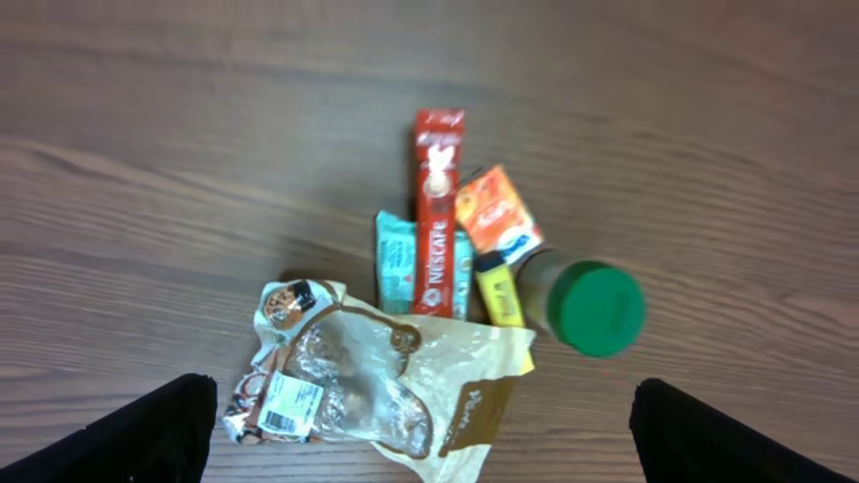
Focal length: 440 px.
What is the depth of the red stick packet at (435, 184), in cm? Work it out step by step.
True size ~ 14.9 cm
Opposite edges: (428, 314), (440, 111)
Size in pixels = sqrt((440 - 428)**2 + (314 - 111)**2) = 203 px
Depth = focal length * true size / size in pixels = 440 * 14.9 / 203 = 32.3 cm
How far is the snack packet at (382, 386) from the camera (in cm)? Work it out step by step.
True size ~ 20.3 cm
Opposite edges: (256, 355), (501, 415)
Size in pixels = sqrt((501 - 256)**2 + (415 - 355)**2) = 252 px
Depth = focal length * true size / size in pixels = 440 * 20.3 / 252 = 35.4 cm
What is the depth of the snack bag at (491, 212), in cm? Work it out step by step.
True size ~ 7.3 cm
Opposite edges: (472, 182), (520, 258)
Size in pixels = sqrt((520 - 472)**2 + (258 - 182)**2) = 90 px
Depth = focal length * true size / size in pixels = 440 * 7.3 / 90 = 35.7 cm
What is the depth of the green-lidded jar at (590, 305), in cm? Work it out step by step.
True size ~ 9.9 cm
Opposite edges: (520, 270), (640, 330)
Size in pixels = sqrt((640 - 520)**2 + (330 - 270)**2) = 134 px
Depth = focal length * true size / size in pixels = 440 * 9.9 / 134 = 32.5 cm
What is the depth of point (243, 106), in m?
0.32
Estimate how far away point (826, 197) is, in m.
0.43
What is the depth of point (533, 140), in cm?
36.6
